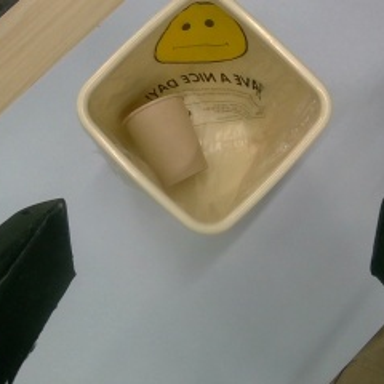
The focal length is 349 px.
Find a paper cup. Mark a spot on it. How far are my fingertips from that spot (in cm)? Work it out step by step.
Where the fingertips would meet: at (216, 215), depth ≈ 11.4 cm
Paper cup: at (167, 140), depth ≈ 34.4 cm
Ahead = object depth − fingertip depth = 34.4 − 11.4 = 23.0 cm
Right of the fingertips ≈ -3.0 cm
Down from the fingertips ≈ -5.9 cm
Straight-line distance = √(ahead² + right² + down²) = √(23.0² + (-3.0)² + (-5.9)²) = 23.9 cm
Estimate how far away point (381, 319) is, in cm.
41.2
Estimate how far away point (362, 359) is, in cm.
41.4
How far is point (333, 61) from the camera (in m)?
0.425
